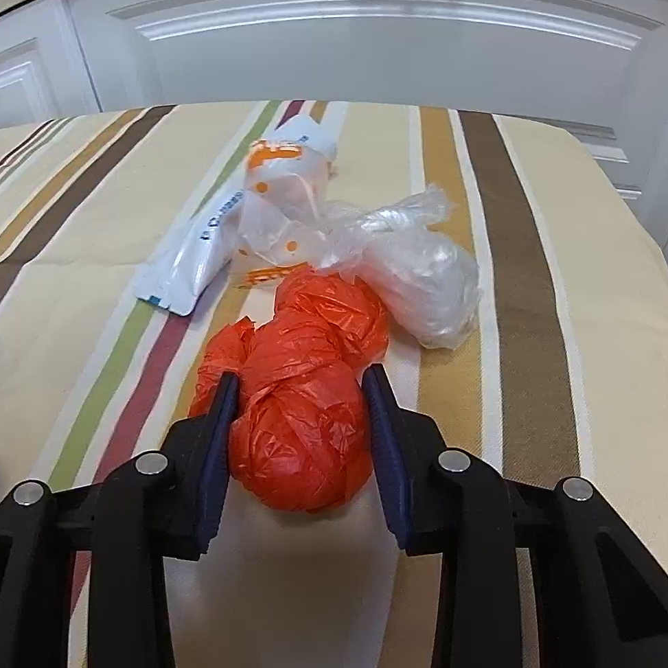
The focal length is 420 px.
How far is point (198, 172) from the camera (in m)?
0.269
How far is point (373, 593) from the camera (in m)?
0.096
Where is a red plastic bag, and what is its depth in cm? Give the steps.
Pixel: (350, 308)
Opposite edges: (291, 273), (385, 348)
Apparent size = √((385 − 291)² + (348 − 273)²) = 120 px
Physical size ≈ 4.0 cm
Distance from the camera = focal length × physical size ÷ apparent size = 420 × 4.0 ÷ 120 = 14.0 cm
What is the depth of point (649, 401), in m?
0.121
